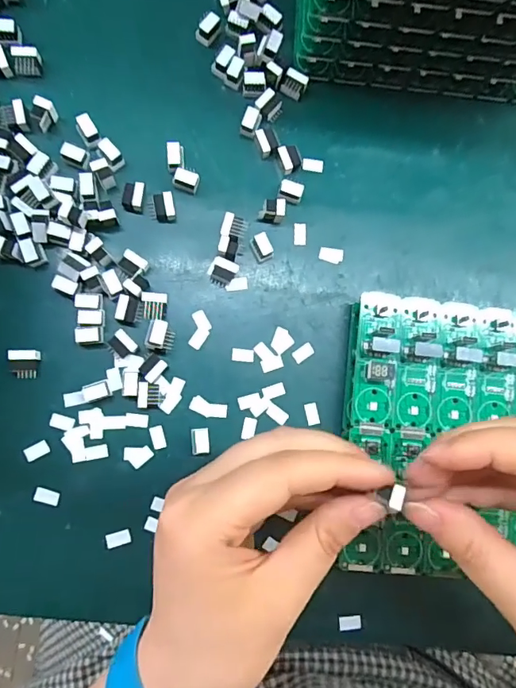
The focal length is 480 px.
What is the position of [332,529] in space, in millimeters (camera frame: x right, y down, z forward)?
(27, 69, 178)

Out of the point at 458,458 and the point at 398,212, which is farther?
the point at 398,212

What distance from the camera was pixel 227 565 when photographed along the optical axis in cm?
16.7

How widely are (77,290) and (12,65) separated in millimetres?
124

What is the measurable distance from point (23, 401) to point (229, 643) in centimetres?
15.0

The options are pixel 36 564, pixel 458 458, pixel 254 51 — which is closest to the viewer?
pixel 458 458

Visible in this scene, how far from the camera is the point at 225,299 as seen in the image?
0.258 metres

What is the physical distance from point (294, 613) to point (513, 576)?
77mm

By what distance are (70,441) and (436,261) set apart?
0.721ft

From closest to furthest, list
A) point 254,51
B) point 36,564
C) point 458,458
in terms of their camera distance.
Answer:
point 458,458 < point 36,564 < point 254,51

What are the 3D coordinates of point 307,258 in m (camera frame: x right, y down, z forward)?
(0.027, -0.047, 0.265)

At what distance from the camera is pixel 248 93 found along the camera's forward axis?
265 mm

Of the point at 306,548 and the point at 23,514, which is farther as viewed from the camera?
the point at 23,514

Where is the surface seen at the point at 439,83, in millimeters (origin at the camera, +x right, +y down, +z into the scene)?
(104, -149, 276)

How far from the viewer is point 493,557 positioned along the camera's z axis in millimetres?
167

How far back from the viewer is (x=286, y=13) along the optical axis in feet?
0.873

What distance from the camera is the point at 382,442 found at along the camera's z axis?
0.243 metres

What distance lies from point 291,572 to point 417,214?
202 millimetres

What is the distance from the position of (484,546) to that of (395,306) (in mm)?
122

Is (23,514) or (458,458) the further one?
(23,514)

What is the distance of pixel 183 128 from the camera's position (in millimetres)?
264

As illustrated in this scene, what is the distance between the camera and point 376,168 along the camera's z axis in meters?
0.273

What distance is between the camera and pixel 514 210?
0.282 metres
